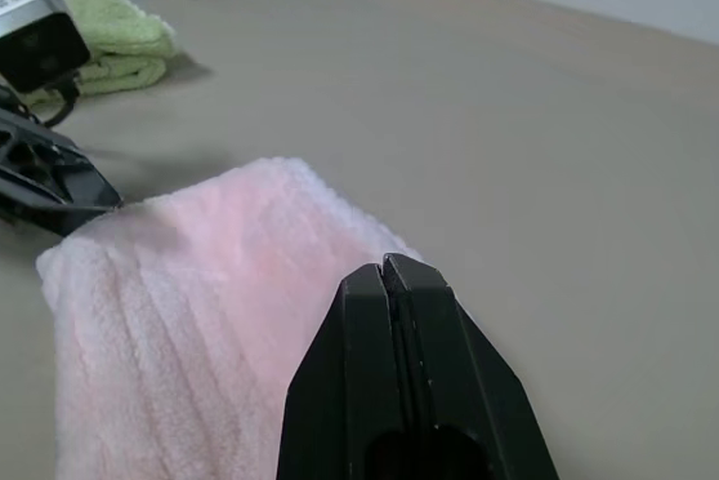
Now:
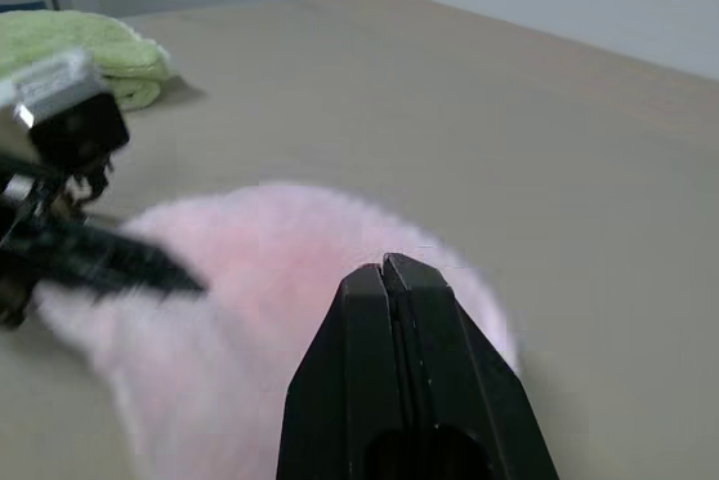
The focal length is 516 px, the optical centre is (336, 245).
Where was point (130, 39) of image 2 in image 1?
[135, 16]
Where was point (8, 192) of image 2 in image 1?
moved
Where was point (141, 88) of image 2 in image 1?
[146, 65]
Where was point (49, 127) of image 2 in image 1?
moved
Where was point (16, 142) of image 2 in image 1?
moved
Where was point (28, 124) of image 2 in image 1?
moved
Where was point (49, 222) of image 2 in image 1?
moved
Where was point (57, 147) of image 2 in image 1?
moved
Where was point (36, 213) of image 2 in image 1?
moved
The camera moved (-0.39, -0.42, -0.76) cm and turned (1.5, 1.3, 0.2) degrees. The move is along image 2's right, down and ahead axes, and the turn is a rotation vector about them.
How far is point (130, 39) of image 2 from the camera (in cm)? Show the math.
In image 1: (135, 16)
Lens distortion: small
Corrected for the turn = (135, 16) rotated by (-1.5, -1.3, -0.2) degrees = (123, 31)
Disparity in y = 31 - 39 = -8 px, too small to triangulate
Depth by eye ~ 45.2 cm
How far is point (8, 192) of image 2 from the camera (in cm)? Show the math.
In image 1: it moved, so can't triangulate
Depth by eye ~ 20.5 cm
